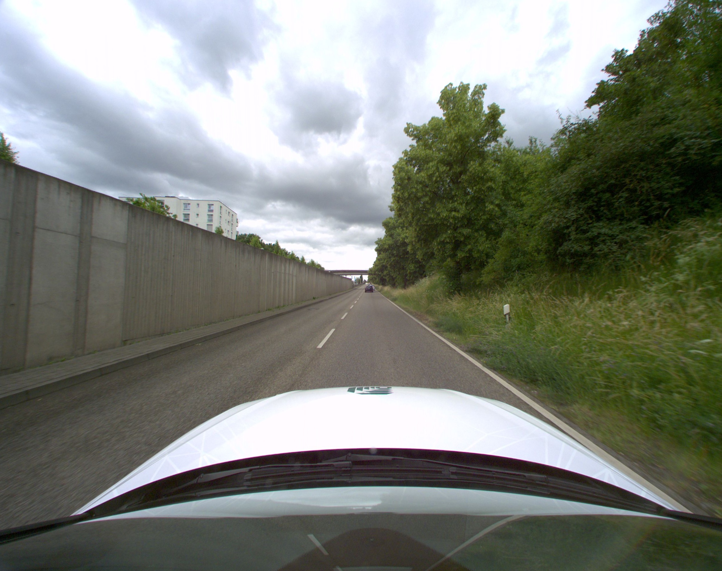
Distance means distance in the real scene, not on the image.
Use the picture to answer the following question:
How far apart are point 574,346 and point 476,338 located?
7.67ft

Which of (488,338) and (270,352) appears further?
(270,352)

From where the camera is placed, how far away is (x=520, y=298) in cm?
774

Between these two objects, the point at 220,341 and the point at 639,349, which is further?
the point at 220,341

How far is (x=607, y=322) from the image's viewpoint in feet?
13.1

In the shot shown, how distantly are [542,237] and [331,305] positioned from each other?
53.2ft

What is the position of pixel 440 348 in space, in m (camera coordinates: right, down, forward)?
(1.82, 1.55, 6.59)

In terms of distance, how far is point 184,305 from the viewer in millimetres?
8467

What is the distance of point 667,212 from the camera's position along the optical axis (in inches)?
238

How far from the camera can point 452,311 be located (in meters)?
9.91

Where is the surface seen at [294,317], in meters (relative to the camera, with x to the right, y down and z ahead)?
(-3.65, 1.67, 13.69)

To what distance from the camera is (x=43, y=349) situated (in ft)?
15.7

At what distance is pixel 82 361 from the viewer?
5.13 meters

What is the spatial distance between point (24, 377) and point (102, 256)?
8.49 ft

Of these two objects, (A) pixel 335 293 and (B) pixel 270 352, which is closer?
(B) pixel 270 352

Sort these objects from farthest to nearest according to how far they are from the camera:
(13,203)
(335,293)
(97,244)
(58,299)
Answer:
(335,293)
(97,244)
(58,299)
(13,203)

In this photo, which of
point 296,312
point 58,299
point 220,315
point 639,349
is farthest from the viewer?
point 296,312

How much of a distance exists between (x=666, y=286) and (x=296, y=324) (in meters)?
10.3

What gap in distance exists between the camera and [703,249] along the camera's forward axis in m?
4.41

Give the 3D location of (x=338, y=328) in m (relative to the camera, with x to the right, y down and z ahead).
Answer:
(-1.02, 1.62, 9.90)

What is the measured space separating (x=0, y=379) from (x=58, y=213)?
2.86m

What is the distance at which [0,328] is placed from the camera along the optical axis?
166 inches

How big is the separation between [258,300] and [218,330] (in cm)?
534
